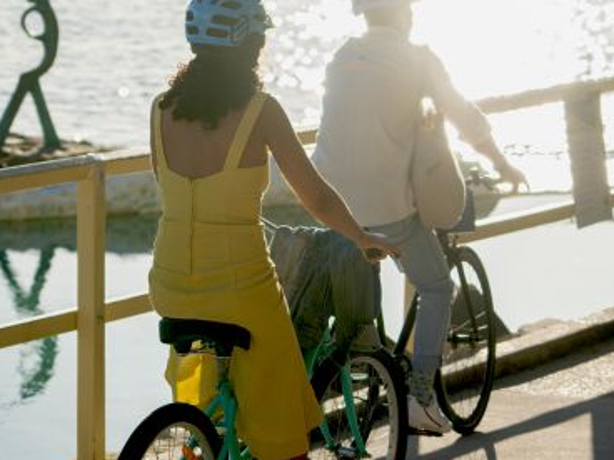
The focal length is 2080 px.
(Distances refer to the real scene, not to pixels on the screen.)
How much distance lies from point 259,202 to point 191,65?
0.42 metres

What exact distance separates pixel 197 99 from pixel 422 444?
2.70 m

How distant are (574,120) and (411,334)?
1997mm

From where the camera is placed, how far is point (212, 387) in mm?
5582

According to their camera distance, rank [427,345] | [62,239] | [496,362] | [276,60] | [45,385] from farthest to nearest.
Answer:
[276,60] > [62,239] > [45,385] > [496,362] > [427,345]

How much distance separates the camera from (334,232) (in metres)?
6.17

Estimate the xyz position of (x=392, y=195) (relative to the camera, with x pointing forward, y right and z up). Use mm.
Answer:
(6781, 280, 111)

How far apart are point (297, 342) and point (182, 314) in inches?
15.5

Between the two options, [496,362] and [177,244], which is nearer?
[177,244]

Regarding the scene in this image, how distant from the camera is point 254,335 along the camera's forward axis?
543cm

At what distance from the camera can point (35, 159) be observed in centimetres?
2603

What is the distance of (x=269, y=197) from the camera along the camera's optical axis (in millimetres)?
22119

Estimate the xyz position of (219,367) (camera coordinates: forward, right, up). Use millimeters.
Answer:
(5511, -232, -365)

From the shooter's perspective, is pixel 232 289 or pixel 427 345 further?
pixel 427 345

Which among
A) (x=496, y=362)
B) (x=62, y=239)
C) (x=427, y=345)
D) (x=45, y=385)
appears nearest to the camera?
(x=427, y=345)

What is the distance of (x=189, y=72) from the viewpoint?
5.35 m

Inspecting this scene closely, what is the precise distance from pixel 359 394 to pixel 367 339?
469 millimetres

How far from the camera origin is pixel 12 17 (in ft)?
222

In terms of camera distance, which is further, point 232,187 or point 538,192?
point 538,192

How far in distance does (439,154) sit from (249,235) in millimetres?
1553

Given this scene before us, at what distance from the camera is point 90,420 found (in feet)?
23.5

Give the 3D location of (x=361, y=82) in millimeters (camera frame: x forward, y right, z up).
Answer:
(6651, 173, 472)

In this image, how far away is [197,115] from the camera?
5.32 m
